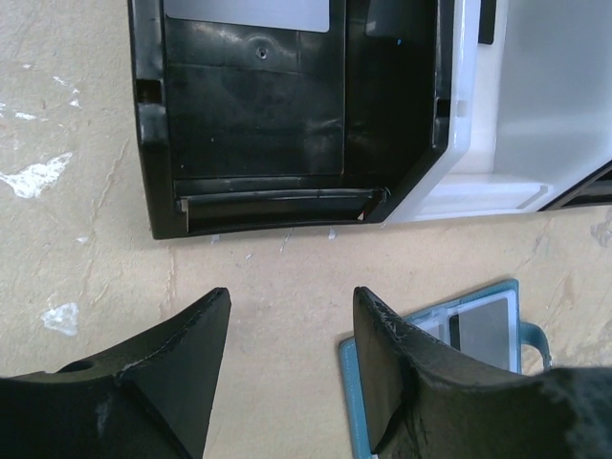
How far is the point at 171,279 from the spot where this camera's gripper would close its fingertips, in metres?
0.086

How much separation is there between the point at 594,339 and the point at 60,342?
1.448ft

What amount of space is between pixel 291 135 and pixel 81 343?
0.156 meters

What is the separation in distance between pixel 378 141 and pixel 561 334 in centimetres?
28.4

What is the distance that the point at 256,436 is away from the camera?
0.239 m

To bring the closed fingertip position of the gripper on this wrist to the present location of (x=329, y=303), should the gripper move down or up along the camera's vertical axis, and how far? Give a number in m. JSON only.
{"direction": "down", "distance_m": 0.021}

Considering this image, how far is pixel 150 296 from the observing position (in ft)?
0.652

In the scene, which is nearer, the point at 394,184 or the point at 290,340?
the point at 394,184

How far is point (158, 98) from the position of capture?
4.48 inches

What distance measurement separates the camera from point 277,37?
196 mm

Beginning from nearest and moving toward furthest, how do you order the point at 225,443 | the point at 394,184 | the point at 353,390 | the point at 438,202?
the point at 394,184
the point at 438,202
the point at 225,443
the point at 353,390

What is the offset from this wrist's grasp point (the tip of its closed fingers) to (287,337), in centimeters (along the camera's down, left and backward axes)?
(4.1, 0.7, -8.6)

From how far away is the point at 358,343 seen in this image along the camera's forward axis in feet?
0.426

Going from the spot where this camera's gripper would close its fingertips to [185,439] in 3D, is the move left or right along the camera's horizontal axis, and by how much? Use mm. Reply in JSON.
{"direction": "left", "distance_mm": 23}

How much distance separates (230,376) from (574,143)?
0.244 meters

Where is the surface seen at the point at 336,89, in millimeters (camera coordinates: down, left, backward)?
(-82, -15, -212)

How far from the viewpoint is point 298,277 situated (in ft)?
0.752

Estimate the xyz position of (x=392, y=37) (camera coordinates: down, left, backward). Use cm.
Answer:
(-9.3, -3.9, -17.7)

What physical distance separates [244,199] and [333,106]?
0.284 ft

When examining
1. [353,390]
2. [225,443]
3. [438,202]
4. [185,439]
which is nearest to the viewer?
[185,439]

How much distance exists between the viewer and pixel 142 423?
0.222ft

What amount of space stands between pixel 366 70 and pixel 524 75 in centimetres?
11.4

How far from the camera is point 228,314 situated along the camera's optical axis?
0.144 m

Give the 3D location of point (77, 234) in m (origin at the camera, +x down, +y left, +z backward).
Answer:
(0.001, 0.114, -0.180)

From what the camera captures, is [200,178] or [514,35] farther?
[514,35]

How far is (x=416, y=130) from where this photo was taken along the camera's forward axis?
0.161 metres

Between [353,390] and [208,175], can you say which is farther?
[353,390]
